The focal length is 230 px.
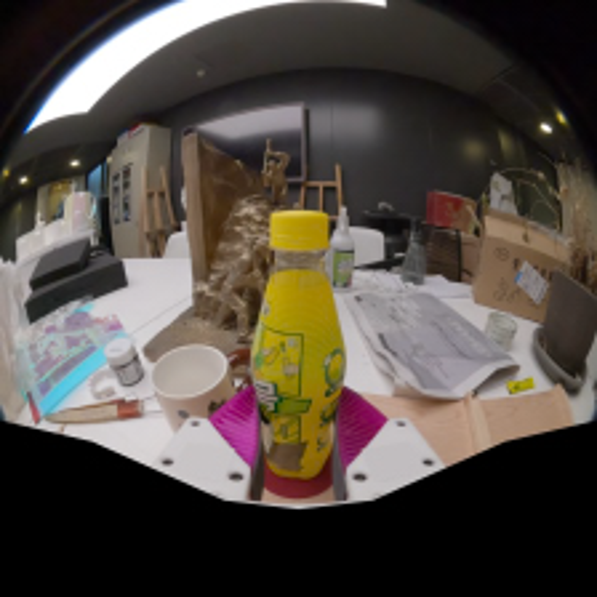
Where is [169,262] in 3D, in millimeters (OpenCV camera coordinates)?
(-657, -179, 1043)

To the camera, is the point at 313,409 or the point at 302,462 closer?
the point at 313,409

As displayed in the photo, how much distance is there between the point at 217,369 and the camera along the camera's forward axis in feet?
0.770

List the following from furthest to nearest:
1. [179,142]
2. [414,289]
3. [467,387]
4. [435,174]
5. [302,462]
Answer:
[179,142] → [435,174] → [414,289] → [467,387] → [302,462]

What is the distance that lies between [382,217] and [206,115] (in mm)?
2394

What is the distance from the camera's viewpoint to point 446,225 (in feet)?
4.979

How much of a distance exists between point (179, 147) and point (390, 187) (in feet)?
8.329

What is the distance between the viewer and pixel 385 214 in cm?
164.4

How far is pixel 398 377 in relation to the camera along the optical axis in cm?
28.2

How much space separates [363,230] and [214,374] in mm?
1461

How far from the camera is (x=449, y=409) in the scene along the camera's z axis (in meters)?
0.241

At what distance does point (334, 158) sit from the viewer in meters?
1.955

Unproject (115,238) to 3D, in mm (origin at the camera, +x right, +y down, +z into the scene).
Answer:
(-2552, -826, 2401)

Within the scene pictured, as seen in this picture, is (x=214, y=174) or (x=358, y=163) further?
(x=358, y=163)

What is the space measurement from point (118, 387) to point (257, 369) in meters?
0.313

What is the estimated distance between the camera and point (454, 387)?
0.265m

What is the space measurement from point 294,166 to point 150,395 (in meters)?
2.212

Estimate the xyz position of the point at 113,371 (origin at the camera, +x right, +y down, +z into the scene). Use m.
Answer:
(-0.286, 0.114, 0.256)

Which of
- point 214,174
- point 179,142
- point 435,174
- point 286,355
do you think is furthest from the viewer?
point 179,142

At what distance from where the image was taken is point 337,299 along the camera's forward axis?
59.3cm

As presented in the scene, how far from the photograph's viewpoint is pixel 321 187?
2037 millimetres

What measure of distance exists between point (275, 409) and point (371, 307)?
431 millimetres

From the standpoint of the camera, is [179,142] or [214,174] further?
[179,142]
